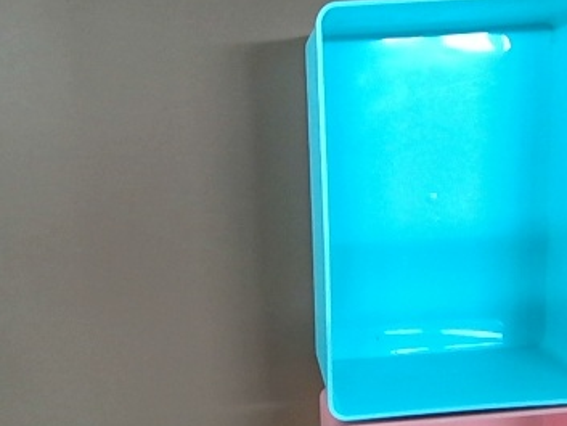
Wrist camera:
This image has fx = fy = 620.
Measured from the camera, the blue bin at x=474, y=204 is 23.4in away.
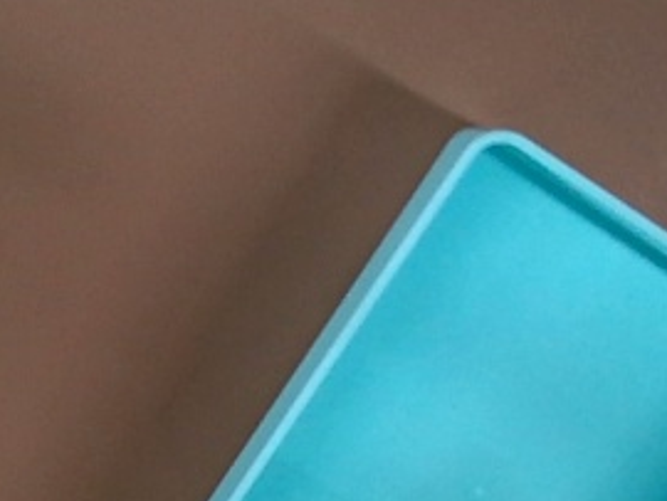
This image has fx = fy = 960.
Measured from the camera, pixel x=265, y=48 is 16.3in away.
